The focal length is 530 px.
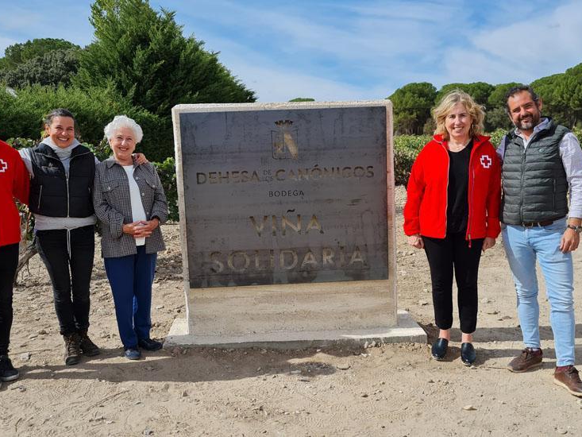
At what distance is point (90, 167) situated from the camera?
12.3 feet

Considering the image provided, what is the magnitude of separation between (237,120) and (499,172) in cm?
192

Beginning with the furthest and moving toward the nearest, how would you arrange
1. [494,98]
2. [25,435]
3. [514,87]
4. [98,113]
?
1. [494,98]
2. [98,113]
3. [514,87]
4. [25,435]

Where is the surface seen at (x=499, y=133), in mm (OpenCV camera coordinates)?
(8483, -3481, 21658)

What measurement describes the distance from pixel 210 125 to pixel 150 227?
2.97ft

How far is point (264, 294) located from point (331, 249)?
632 millimetres

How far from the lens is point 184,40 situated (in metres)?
18.7

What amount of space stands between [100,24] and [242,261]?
17.7 meters

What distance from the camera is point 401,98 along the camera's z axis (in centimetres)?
7312

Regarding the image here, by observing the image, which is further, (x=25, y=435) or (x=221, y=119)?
(x=221, y=119)

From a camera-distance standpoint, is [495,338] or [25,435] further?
[495,338]

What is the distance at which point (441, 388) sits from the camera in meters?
3.38

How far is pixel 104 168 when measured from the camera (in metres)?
3.72

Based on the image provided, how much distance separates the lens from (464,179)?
11.4ft

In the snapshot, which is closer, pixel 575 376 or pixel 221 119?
pixel 575 376

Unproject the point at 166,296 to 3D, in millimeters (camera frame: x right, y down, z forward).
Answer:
(-1336, 838, 5675)

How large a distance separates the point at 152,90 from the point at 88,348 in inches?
596

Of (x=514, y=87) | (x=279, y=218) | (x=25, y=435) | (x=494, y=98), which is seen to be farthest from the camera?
(x=494, y=98)

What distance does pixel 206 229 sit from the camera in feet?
13.5

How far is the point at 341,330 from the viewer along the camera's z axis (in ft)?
13.7

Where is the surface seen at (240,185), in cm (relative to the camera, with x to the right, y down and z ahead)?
(-39, -25, 408)

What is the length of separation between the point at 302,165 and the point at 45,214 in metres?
1.87

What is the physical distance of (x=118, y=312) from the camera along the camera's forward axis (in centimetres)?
382
